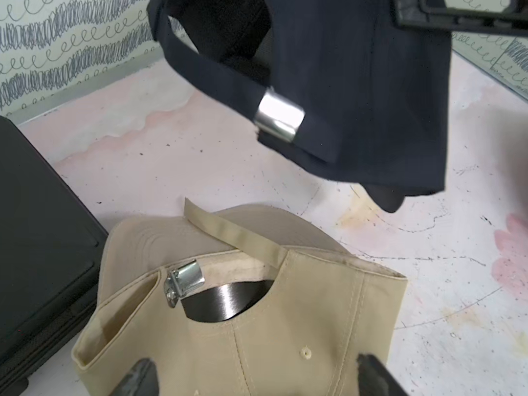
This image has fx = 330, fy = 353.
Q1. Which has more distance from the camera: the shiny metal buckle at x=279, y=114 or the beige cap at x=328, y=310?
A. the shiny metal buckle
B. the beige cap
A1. B

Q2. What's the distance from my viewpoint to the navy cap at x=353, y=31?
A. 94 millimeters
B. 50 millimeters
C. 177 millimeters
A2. C

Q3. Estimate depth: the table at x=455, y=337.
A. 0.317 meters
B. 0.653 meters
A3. A

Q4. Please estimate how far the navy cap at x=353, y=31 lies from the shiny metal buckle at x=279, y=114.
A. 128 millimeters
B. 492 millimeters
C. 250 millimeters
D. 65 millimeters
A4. D

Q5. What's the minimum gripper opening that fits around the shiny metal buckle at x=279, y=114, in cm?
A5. 2.2 centimeters

